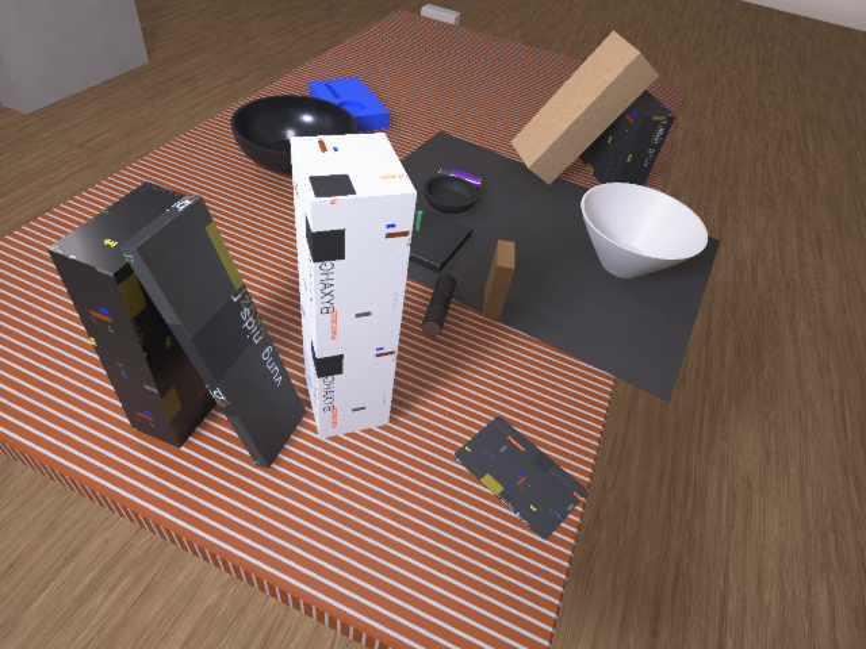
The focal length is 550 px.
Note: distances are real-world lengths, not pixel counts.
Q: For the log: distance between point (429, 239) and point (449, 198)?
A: around 0.091 meters
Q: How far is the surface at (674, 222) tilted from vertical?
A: around 32°
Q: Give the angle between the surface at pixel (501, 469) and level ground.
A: around 0°
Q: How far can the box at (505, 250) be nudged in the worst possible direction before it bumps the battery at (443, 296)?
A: around 0.028 meters
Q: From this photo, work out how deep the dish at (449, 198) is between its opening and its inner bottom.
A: around 0.013 meters
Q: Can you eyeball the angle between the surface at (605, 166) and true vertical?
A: around 0°
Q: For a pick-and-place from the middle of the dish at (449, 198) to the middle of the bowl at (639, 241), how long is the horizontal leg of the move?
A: around 0.201 meters
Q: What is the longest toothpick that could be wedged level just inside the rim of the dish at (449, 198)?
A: around 0.055 meters
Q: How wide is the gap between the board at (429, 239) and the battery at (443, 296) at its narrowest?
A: around 0.019 meters
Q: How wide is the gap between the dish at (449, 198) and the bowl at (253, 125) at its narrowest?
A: around 0.089 meters
